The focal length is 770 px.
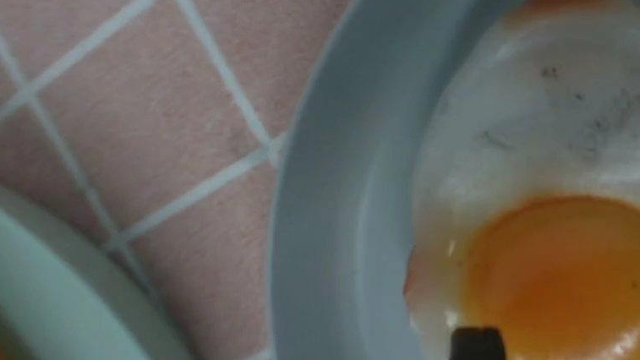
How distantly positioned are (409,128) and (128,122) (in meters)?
0.07

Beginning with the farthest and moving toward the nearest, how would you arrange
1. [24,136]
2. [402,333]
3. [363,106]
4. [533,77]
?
[24,136]
[402,333]
[363,106]
[533,77]

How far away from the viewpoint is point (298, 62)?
0.16 m

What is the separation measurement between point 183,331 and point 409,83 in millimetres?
87

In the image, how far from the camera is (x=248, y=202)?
0.559 feet

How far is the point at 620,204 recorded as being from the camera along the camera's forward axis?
0.390ft

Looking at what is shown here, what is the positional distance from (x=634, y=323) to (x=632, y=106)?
35 mm

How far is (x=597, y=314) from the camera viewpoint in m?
0.12

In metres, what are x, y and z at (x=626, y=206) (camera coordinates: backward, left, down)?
(-0.119, -0.049, 0.004)

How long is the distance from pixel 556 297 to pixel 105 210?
0.367 ft

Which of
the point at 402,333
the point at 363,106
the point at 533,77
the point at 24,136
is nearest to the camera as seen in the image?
the point at 533,77

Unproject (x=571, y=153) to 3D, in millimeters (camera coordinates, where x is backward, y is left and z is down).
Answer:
(-119, -40, -4)

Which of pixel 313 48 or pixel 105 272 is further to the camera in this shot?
pixel 105 272

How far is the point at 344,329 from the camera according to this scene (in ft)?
0.52

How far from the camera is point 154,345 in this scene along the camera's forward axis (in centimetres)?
17.1

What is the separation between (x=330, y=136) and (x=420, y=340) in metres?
0.04

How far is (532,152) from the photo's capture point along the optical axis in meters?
0.12

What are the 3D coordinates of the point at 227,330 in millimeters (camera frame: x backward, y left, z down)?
(-182, 22, 36)

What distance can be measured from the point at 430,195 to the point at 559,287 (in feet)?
0.09

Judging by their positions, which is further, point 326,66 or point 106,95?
point 106,95

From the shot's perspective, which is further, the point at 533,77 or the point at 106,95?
the point at 106,95

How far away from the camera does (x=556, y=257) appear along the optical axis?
122 millimetres

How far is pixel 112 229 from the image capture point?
18.9cm
